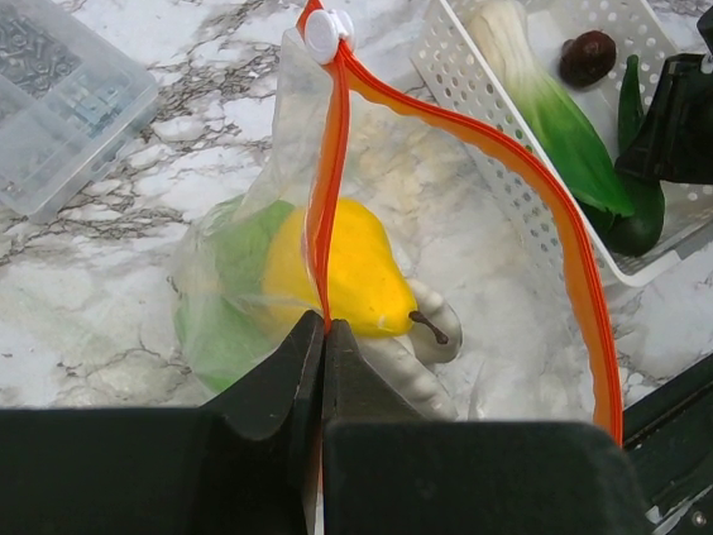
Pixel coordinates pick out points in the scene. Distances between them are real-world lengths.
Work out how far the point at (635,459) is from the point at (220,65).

49.3 centimetres

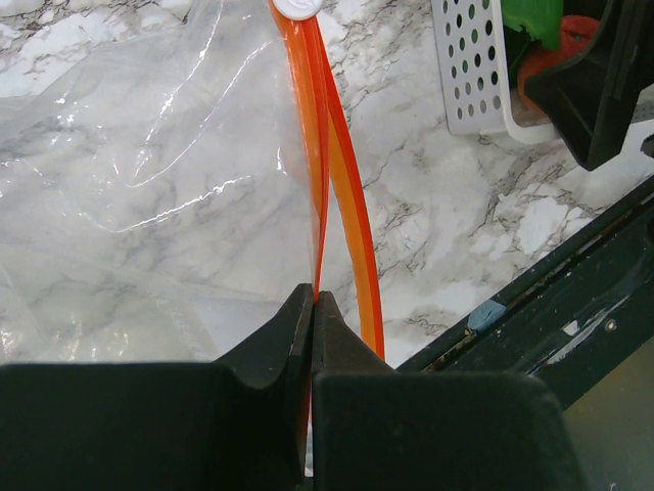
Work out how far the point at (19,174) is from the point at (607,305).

50.3 centimetres

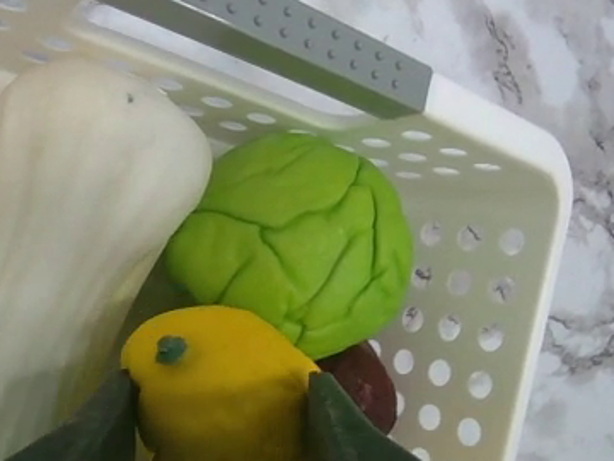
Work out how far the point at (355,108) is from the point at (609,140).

22.9 centimetres

